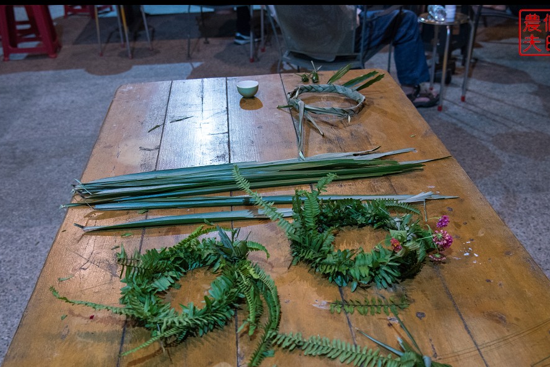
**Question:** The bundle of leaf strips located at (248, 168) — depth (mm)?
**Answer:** 1449 mm.

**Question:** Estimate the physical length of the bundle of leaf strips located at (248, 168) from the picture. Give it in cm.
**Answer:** 76.9 cm.

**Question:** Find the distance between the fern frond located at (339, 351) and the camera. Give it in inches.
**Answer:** 40.3 in.

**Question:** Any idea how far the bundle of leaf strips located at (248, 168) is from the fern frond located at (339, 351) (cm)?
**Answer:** 54.6 cm.

